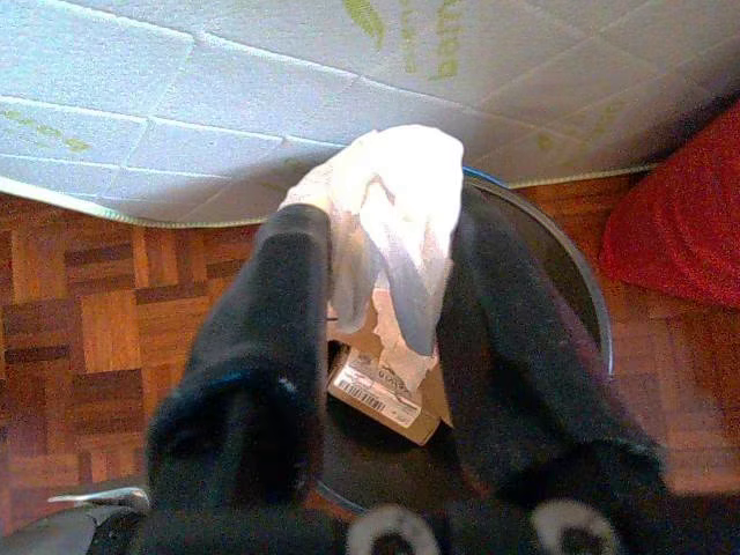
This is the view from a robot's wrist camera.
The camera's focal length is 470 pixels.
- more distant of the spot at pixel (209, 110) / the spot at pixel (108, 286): spot at pixel (108, 286)
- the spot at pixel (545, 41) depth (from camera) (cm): 26.8
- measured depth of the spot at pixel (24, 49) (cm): 21.9
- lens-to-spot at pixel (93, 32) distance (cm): 21.3
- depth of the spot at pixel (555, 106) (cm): 36.9
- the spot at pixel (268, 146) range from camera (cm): 37.6
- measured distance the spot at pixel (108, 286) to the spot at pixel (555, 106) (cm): 68.3
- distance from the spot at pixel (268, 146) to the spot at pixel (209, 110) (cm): 7.8
